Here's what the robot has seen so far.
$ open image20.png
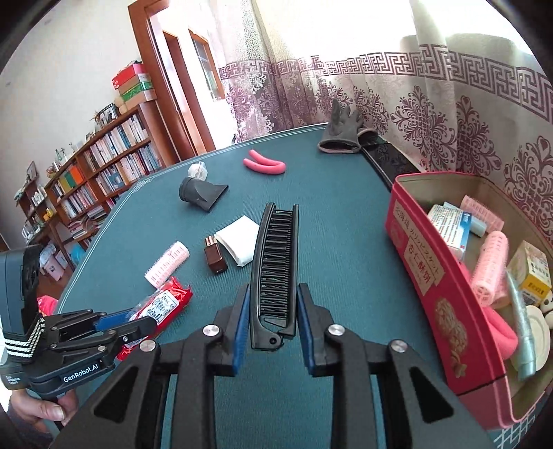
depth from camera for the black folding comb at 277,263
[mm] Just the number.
124
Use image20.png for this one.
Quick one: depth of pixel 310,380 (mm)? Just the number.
138
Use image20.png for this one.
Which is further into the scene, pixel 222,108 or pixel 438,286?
pixel 222,108
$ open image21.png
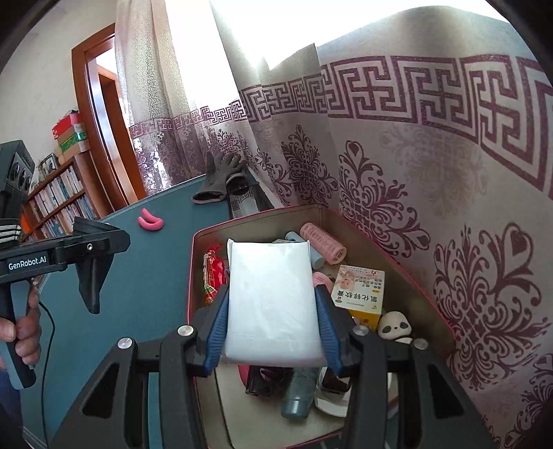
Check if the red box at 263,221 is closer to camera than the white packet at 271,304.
no
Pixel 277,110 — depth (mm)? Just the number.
278
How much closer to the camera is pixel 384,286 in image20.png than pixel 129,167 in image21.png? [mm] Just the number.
1366
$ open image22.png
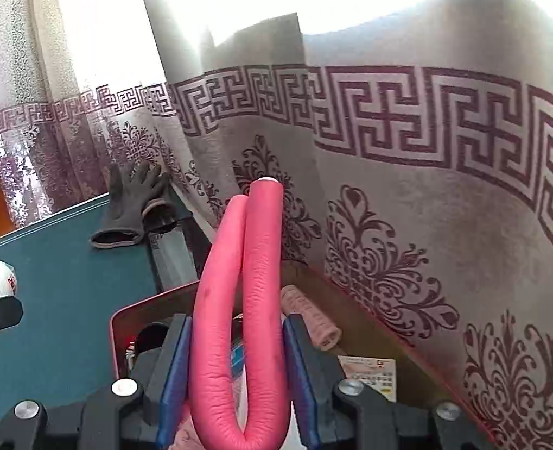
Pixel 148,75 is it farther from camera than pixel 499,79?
yes
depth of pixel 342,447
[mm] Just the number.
65
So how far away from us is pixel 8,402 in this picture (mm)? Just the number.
207
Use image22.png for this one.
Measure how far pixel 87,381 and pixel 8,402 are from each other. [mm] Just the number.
98
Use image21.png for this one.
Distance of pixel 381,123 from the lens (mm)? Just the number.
124
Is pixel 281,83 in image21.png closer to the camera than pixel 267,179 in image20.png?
yes
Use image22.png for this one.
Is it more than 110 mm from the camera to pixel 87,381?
yes
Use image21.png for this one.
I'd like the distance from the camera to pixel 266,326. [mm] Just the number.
94
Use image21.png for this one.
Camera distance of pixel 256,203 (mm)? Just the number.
415
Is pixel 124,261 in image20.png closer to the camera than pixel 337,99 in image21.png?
no
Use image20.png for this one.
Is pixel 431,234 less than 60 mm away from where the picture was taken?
no
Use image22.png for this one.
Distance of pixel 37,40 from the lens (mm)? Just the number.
510
